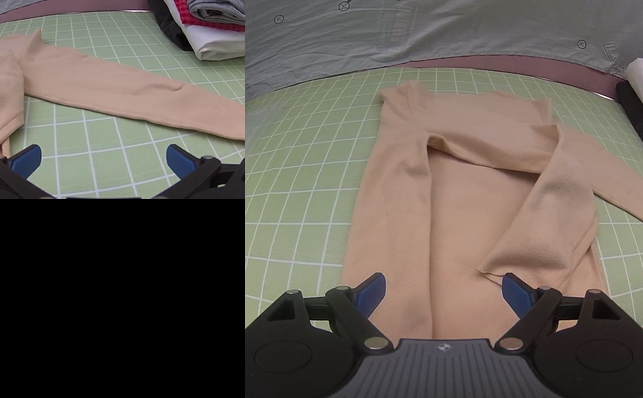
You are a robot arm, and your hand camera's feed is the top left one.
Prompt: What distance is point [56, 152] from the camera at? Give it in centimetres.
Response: About 20.7 cm.

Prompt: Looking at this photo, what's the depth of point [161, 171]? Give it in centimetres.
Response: I'd say 20.2 cm.

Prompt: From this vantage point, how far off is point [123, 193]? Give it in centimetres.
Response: Maybe 18.1 cm.

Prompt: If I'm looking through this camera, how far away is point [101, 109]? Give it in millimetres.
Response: Roughly 256 mm from the viewpoint.

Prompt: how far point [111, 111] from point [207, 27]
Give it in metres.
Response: My estimate is 0.262 m.

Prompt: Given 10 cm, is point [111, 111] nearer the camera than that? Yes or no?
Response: no

